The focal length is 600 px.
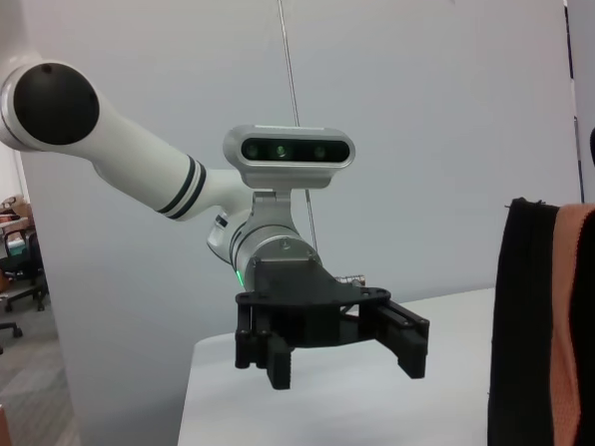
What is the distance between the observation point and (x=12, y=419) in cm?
243.7

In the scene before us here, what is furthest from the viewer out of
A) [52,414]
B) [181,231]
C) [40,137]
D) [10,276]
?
[10,276]

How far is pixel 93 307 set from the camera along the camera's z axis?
88.0cm

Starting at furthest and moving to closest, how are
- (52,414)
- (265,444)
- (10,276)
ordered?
(10,276), (52,414), (265,444)

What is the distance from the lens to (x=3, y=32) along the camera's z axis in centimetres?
42.5

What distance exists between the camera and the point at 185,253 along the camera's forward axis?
88.3 centimetres

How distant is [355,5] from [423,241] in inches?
14.16

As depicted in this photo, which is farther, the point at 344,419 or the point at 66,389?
the point at 66,389

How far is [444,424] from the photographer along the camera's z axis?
529 mm

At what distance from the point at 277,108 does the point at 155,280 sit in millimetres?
307

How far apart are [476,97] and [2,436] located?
117.1 centimetres

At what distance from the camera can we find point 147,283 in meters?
0.883

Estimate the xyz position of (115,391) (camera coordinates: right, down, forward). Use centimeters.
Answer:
(-26.8, 24.9, 89.9)

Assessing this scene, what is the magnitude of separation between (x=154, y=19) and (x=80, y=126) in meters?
0.456

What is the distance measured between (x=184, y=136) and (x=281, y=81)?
0.521 feet

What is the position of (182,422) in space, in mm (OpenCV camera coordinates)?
(-115, 199, 605)

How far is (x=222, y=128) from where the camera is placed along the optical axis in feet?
2.842

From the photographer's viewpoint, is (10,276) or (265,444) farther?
(10,276)

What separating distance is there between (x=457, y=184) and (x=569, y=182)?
175 mm

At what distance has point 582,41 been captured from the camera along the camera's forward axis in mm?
876

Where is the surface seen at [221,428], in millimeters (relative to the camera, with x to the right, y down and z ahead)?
(-73, 196, 580)

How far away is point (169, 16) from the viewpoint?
2.761ft
